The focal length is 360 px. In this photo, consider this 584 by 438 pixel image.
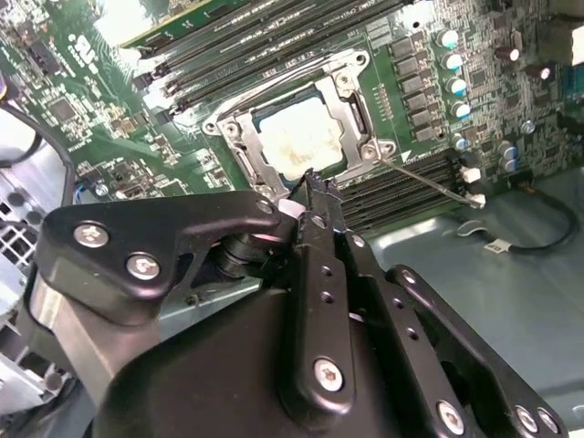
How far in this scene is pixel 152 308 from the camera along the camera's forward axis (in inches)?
2.70

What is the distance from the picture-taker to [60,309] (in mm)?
68

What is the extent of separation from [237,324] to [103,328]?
0.97 inches

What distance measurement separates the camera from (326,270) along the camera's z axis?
93mm

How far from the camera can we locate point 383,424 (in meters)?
0.066

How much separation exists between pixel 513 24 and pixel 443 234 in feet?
0.416

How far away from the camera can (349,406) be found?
0.196 feet

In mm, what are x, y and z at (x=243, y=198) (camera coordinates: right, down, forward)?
(-14, -6, 109)

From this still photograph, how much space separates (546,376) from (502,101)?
0.484 feet

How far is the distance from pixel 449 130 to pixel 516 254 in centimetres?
8.2

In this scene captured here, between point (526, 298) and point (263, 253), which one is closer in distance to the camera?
point (263, 253)

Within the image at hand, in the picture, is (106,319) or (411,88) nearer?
(106,319)

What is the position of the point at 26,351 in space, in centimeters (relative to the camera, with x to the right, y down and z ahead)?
(-16.7, 8.5, 22.7)

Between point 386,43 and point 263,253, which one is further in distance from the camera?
point 386,43

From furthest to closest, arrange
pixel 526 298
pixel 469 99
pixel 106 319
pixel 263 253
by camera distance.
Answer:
pixel 469 99, pixel 526 298, pixel 263 253, pixel 106 319

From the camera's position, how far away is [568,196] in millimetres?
214

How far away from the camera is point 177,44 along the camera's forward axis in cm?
18.8

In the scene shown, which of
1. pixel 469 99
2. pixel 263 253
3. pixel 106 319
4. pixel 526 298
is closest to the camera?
pixel 106 319

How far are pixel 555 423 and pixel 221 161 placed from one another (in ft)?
0.649

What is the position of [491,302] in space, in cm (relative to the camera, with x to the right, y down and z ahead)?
(10.6, 4.5, 19.0)

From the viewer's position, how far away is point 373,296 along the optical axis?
0.094m

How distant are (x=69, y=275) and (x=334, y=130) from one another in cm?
17.2

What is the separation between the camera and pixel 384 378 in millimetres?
76
